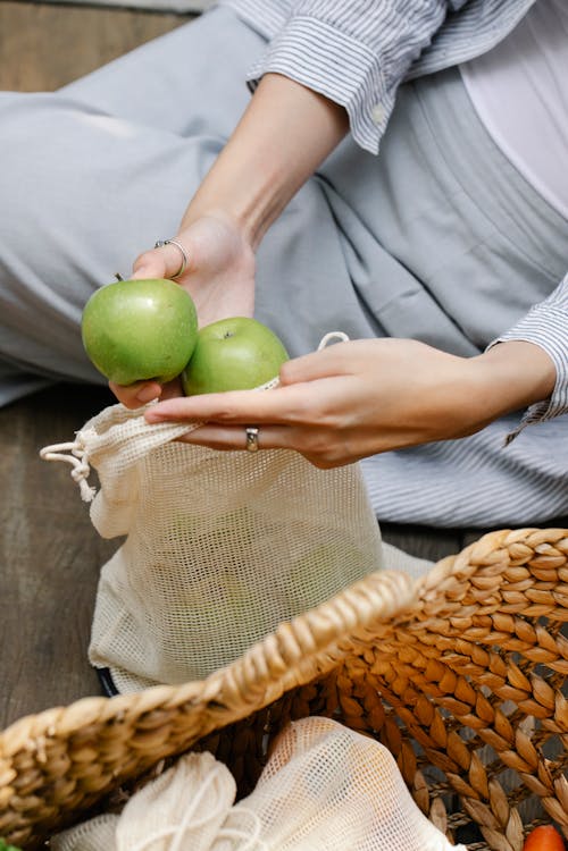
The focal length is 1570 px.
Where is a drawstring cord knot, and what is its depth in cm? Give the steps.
Location: (75, 461)
Edge pixels: (59, 444), (94, 494)
Apparent size = sqrt((94 - 59)^2 + (494 - 444)^2) = 61 px
Real size: about 4.2 cm
Distance from the camera = focal length * real size / apparent size = 1570 * 4.2 / 61 = 108.1 cm
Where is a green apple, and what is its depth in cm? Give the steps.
Location: (140, 330)
Edge pixels: (82, 336), (197, 323)
Apparent size = sqrt((197 - 82)^2 + (336 - 323)^2) = 116 px
Real size: about 7.5 cm
Distance from the camera = focal length * real size / apparent size = 1570 * 7.5 / 116 = 101.5 cm
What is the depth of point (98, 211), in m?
1.275
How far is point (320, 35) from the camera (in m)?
1.242
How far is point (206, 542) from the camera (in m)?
1.119
